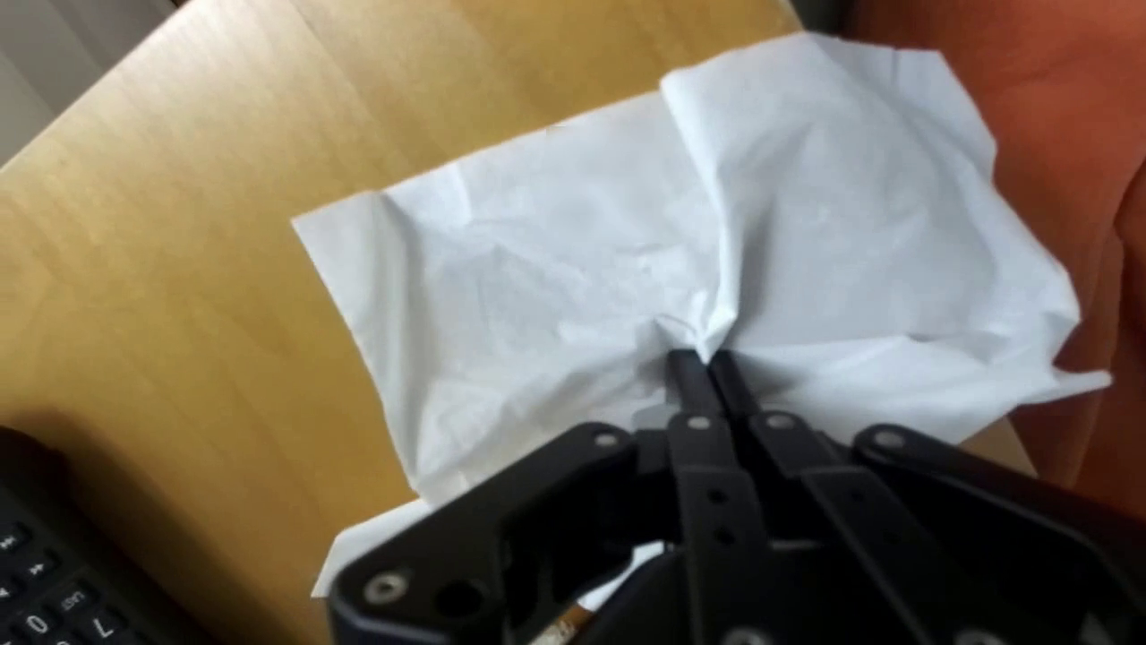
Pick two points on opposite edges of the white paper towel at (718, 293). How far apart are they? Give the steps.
Actual span ≈ 15.3 cm
Opposite edges: (387, 420), (992, 189)
Apparent span = sqrt((992 - 387)^2 + (420 - 189)^2) = 648 px
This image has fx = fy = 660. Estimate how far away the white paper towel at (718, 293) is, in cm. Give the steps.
Distance = focal length * actual span / apparent span = 660 * 15.3 / 648 = 15.6 cm
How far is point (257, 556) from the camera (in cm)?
20.2
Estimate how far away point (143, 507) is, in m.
0.20
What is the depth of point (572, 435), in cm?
12.1
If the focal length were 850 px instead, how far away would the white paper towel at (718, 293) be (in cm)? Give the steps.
Distance = focal length * actual span / apparent span = 850 * 15.3 / 648 = 20.1 cm
